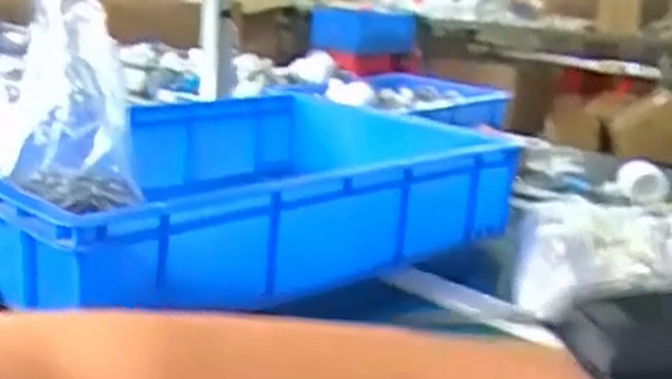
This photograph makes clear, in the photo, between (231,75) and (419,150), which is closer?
(419,150)

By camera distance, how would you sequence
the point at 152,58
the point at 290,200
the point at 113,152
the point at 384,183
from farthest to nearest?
the point at 152,58
the point at 113,152
the point at 384,183
the point at 290,200

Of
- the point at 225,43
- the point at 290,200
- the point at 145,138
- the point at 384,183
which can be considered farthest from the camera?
the point at 225,43

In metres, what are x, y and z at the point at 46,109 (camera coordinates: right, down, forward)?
(-0.315, -0.087, 0.930)

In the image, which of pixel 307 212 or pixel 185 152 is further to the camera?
pixel 185 152

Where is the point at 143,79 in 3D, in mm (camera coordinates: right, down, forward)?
(-418, -240, 1871)

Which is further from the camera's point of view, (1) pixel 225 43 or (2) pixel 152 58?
(2) pixel 152 58

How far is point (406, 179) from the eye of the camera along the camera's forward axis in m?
0.874

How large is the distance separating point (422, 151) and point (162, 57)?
4.082ft

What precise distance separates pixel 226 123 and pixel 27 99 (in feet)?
1.179

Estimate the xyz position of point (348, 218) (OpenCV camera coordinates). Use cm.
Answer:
(1.2, 2.9, 86.8)

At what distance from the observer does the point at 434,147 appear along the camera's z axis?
3.160 ft

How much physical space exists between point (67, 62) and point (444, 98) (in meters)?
0.820

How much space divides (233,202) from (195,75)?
1.229m

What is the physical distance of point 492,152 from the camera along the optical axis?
0.961 meters

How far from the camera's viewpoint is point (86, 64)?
0.880 metres

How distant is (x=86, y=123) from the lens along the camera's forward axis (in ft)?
3.054

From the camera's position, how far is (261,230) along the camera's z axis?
733 mm

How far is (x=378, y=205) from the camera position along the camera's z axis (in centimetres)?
86.3

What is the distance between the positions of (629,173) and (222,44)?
92.4 centimetres

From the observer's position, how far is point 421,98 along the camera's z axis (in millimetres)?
1602

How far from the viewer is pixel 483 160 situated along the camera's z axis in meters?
0.960

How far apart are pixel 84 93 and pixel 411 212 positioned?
370mm
